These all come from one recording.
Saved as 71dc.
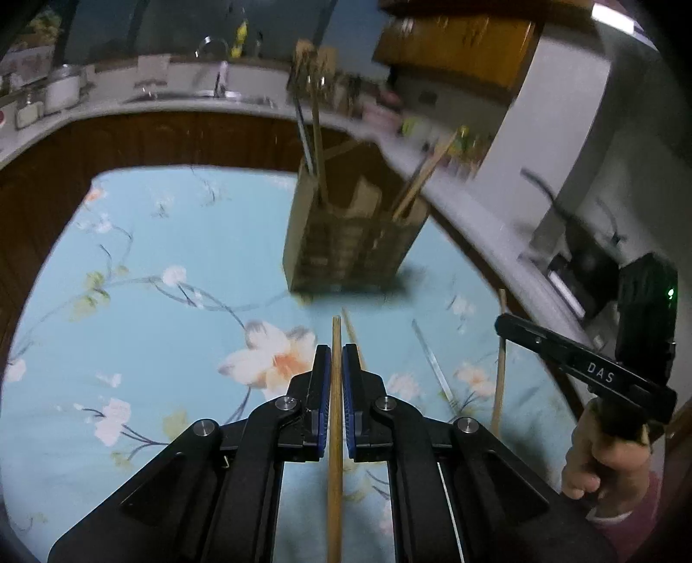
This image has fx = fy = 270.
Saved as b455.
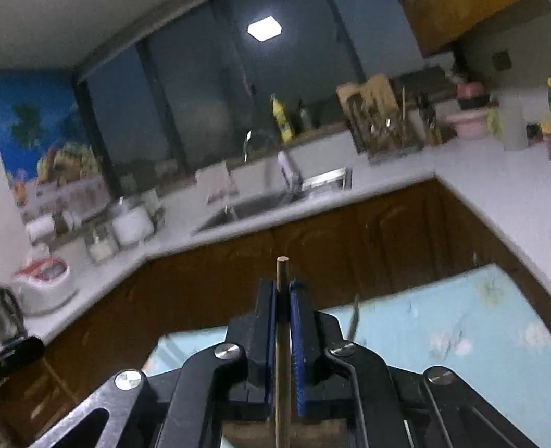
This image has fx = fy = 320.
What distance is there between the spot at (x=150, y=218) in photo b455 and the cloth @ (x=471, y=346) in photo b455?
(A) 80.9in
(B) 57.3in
(A)
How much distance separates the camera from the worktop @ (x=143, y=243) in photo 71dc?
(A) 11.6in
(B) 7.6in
(A)
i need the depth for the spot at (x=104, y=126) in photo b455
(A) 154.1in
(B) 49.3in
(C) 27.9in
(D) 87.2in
(D)
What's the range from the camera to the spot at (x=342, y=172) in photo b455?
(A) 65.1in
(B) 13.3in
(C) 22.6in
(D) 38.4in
(A)
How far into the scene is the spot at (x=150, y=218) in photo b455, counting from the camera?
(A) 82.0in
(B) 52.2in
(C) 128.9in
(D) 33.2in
(A)
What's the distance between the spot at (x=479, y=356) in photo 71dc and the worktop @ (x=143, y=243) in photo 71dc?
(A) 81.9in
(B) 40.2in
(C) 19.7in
(C)
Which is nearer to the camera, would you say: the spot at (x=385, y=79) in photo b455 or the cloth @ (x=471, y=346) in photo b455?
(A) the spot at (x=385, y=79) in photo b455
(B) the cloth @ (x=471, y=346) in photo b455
(B)
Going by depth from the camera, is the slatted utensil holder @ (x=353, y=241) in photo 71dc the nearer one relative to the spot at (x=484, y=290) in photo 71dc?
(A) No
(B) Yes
(B)
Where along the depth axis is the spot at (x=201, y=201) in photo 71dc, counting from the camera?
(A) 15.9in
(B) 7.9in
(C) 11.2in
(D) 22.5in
(A)
